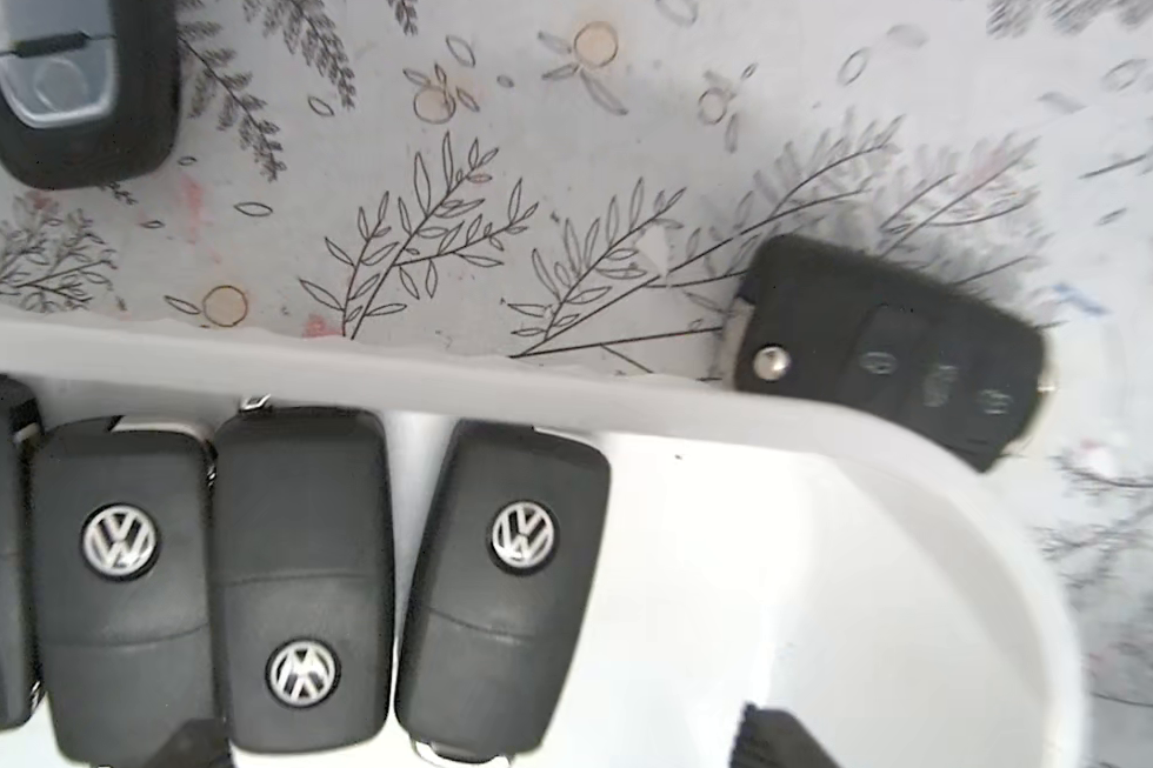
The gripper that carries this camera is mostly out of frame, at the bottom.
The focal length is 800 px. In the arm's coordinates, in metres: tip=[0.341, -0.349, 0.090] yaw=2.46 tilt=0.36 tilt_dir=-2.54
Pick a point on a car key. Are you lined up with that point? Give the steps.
Car key: pixel (504, 589)
Spot straight below the gripper: (442, 549)
Offset right in the image ≈ 0.012 m
Offset up in the image ≈ -0.008 m
Image right, in the arm's axes = (cos(yaw), sin(yaw)) = (cos(2.46), sin(2.46)) = (-0.777, 0.630)
Image up, in the arm's axes = (-sin(yaw), cos(yaw)) = (-0.630, -0.777)
Move = offset right · image right + offset up · image up = 0.012 · (-0.777, 0.630) + (-0.008) · (-0.630, -0.777) = (-0.004, 0.014) m
New position = tip + move = (0.341, -0.349) + (-0.004, 0.014) = (0.337, -0.335) m
Distance to move = √((-0.004)² + 0.014²) = 0.015 m
Lined up (within 0.02 m)? 0.015 < 0.02, so yes
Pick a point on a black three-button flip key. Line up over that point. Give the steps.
Black three-button flip key: pixel (886, 351)
Spot straight below the gripper: (442, 549)
Offset right in the image ≈ 0.085 m
Offset up in the image ≈ 0.033 m
Image right, in the arm's axes = (cos(yaw), sin(yaw)) = (cos(2.46), sin(2.46)) = (-0.777, 0.630)
Image up, in the arm's axes = (-sin(yaw), cos(yaw)) = (-0.630, -0.777)
Move = offset right · image right + offset up · image up = 0.085 · (-0.777, 0.630) + 0.033 · (-0.630, -0.777) = (-0.087, 0.028) m
New position = tip + move = (0.341, -0.349) + (-0.087, 0.028) = (0.254, -0.321) m
Distance to move = √((-0.087)² + 0.028²) = 0.091 m
Lined up to begin with (within 0.02 m)? 0.091 ≥ 0.02, so no
